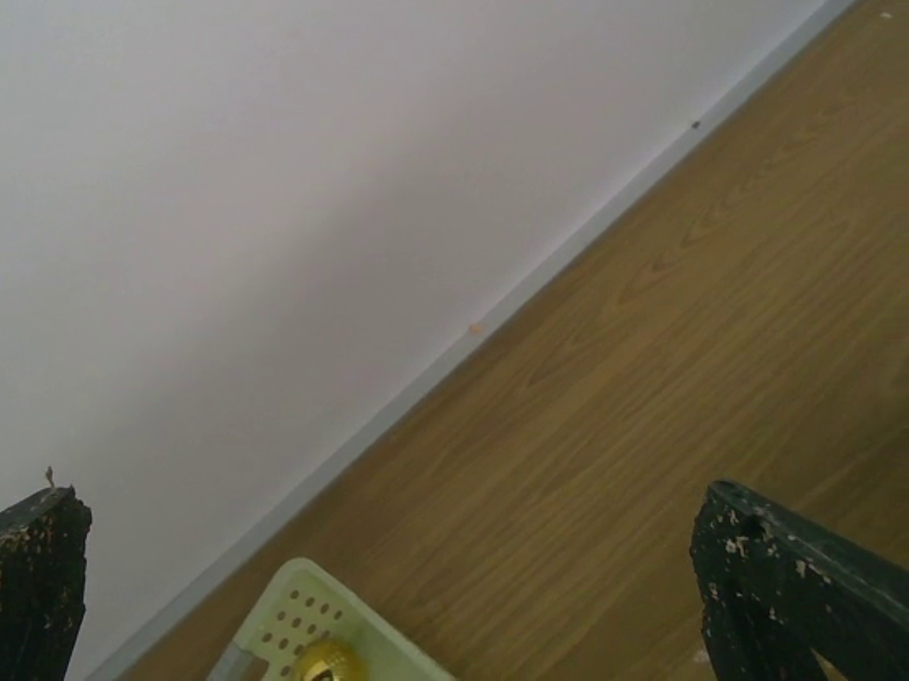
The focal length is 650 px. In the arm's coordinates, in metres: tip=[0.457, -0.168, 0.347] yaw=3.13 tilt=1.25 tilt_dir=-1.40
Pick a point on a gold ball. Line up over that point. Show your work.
Gold ball: pixel (336, 657)
Spot straight below the gripper: below the picture
Error right in the picture ≈ -0.204 m
Error up in the picture ≈ 0.073 m
Picture right, in the arm's axes = (cos(yaw), sin(yaw)) = (cos(3.13), sin(3.13)) = (-1.000, 0.012)
Picture up, in the arm's axes = (-sin(yaw), cos(yaw)) = (-0.012, -1.000)
Move = error right * picture right + error up * picture up = -0.204 * (-1.000, 0.012) + 0.073 * (-0.012, -1.000) = (0.203, -0.075) m
Goal = tip + move = (0.457, -0.168) + (0.203, -0.075) = (0.660, -0.243) m
Length of the move = sqrt(0.203^2 + (-0.075)^2) = 0.216 m
Lined up before the move (within 0.02 m)? 0.216 >= 0.02, so no
